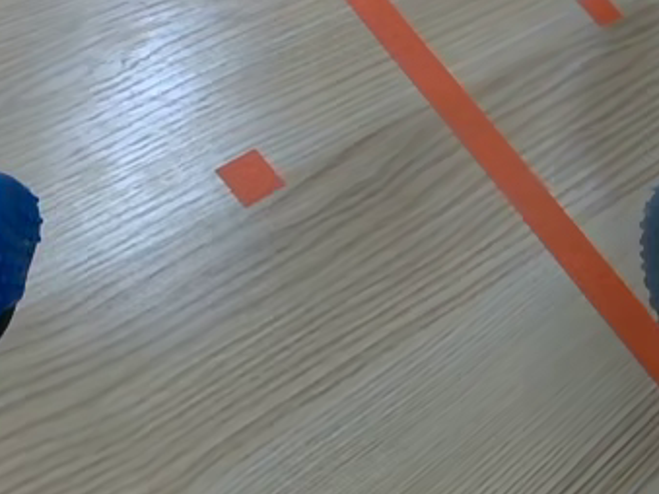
The camera sees the spot at column 453, row 454 at a depth of 278 millimetres.
From the lens, the spot at column 572, row 263 is about 321 millimetres away.
The camera depth at the spot at column 473, row 26 is 359 millimetres.
In this image, the depth of the spot at column 88, row 261 is roughly 272 millimetres.
The spot at column 333, row 461 sits 267 millimetres from the camera.
The estimated distance from the spot at column 333, row 461 to the spot at column 473, row 26 is 211 millimetres.
The distance of the spot at column 539, row 405 from the spot at column 88, row 261 is about 173 millimetres.
